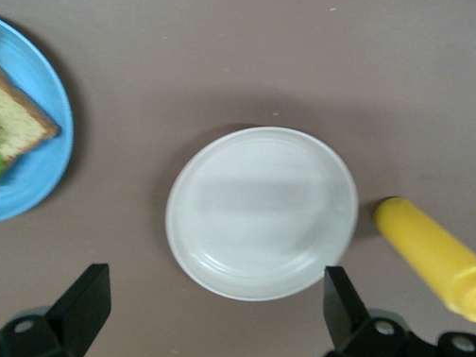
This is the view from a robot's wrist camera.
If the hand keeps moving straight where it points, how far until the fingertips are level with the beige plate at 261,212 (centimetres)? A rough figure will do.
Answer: Approximately 23 cm.
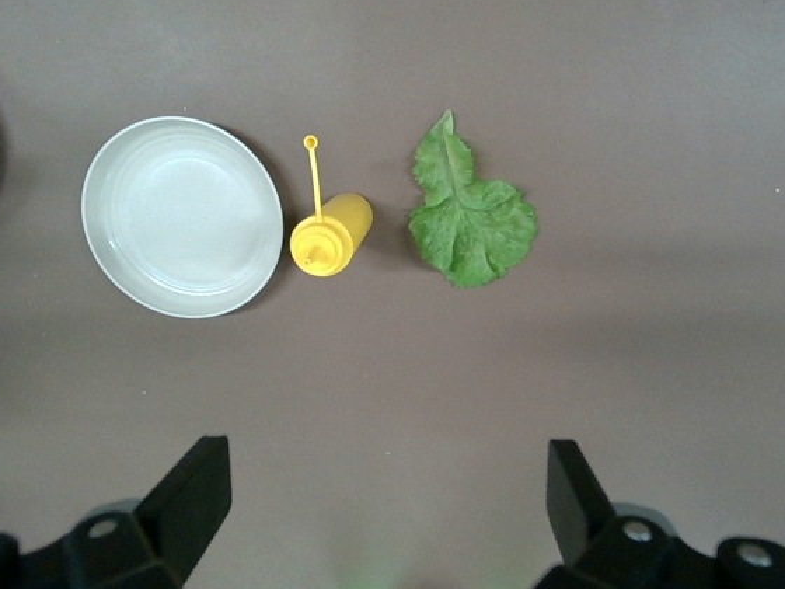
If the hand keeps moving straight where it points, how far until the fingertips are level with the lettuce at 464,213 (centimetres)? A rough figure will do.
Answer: Approximately 37 cm.
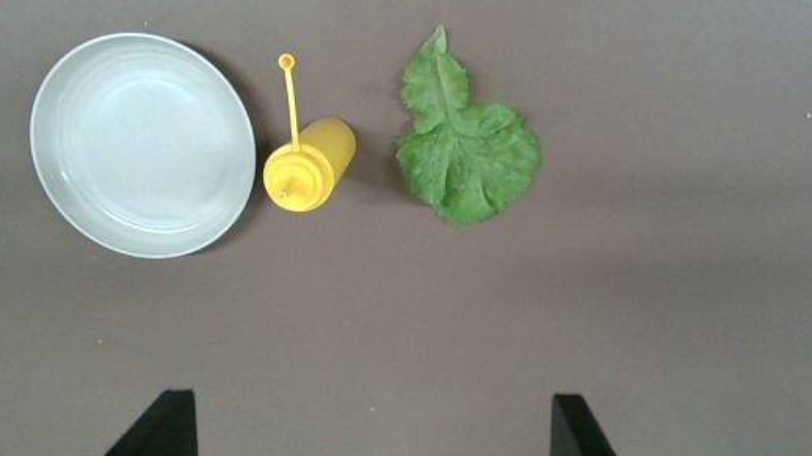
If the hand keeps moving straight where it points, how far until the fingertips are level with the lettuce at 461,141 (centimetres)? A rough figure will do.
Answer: Approximately 37 cm.
